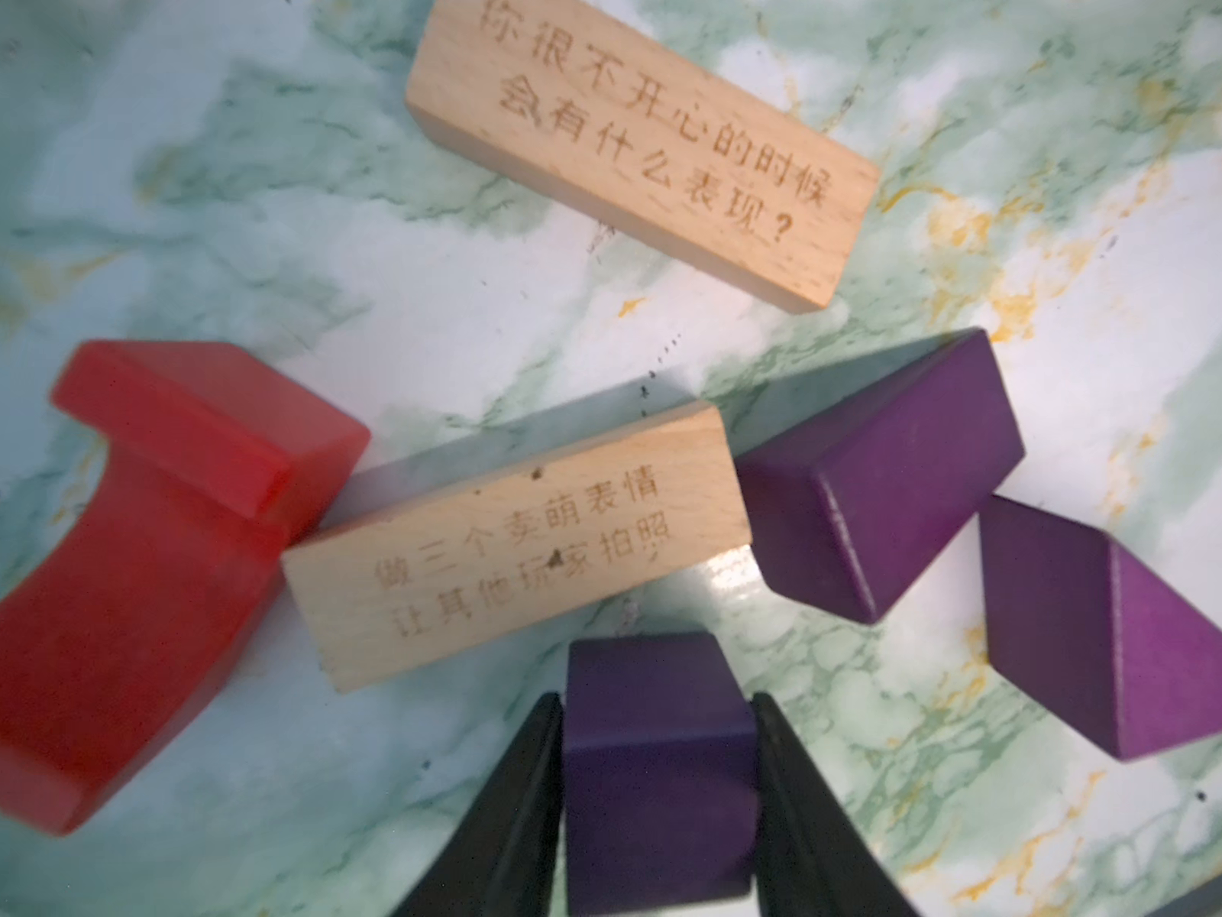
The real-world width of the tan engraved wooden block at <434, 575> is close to 26mm.
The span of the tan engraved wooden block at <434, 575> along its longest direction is 76mm.
